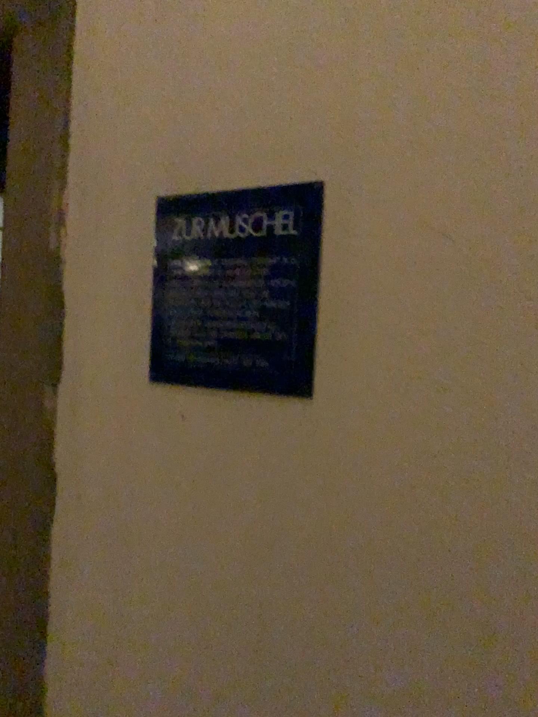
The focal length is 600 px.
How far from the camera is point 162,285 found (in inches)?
35.6

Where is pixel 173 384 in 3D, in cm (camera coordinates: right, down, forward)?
(-14, 5, 89)

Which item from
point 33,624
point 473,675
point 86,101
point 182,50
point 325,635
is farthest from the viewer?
point 33,624

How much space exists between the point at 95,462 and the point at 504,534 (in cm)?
62

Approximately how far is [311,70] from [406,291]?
1.05 feet

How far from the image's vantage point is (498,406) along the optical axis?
66cm

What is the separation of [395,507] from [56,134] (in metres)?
0.85

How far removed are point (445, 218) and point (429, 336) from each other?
5.4 inches

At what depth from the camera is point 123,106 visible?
952 mm

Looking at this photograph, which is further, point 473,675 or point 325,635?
point 325,635

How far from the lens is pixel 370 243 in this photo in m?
0.74

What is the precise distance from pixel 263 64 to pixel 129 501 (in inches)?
26.3

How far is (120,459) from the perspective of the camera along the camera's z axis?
95 cm

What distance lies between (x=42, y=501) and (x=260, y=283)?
0.58 metres

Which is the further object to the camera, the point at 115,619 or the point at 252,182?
the point at 115,619

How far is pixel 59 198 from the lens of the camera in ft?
3.40

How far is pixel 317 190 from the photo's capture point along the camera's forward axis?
0.78 metres

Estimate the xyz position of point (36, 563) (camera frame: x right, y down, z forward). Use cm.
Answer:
(-42, 38, 109)

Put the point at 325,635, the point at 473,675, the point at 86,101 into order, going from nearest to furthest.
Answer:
the point at 473,675, the point at 325,635, the point at 86,101

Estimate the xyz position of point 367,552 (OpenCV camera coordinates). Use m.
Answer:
(0.12, 0.24, 0.73)

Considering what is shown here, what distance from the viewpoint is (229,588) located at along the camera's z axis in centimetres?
83

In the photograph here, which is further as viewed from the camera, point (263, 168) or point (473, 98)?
point (263, 168)

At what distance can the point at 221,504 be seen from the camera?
2.78 ft
